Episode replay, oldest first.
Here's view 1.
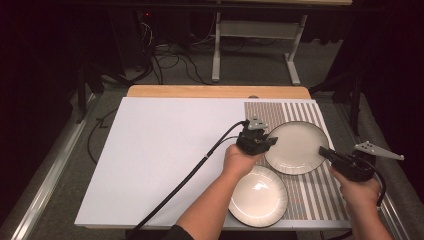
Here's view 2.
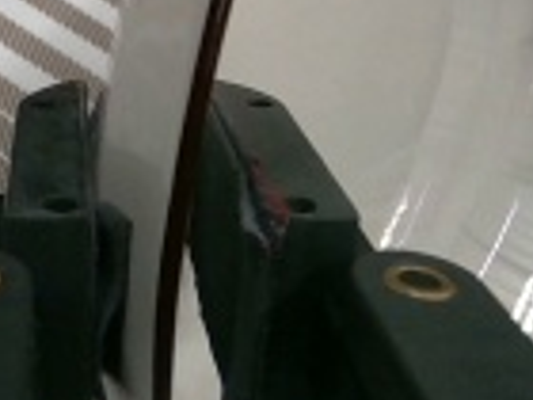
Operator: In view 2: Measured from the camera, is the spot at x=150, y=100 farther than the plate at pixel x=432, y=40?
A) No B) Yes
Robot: A) No
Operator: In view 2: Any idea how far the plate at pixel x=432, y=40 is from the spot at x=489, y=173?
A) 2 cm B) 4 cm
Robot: B) 4 cm
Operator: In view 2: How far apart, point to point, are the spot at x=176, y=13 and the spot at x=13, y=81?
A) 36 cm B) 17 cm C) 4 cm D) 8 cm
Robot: B) 17 cm
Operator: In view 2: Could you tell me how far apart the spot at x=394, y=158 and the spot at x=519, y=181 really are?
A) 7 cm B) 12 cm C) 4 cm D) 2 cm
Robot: C) 4 cm
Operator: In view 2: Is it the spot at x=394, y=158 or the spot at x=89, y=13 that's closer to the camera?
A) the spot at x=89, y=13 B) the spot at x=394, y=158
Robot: B) the spot at x=394, y=158
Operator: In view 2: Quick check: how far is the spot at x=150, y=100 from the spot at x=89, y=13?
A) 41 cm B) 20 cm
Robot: B) 20 cm
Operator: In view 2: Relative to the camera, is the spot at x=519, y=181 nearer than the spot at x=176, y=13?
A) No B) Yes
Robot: A) No
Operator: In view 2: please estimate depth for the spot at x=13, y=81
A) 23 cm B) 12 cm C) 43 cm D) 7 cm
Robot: A) 23 cm
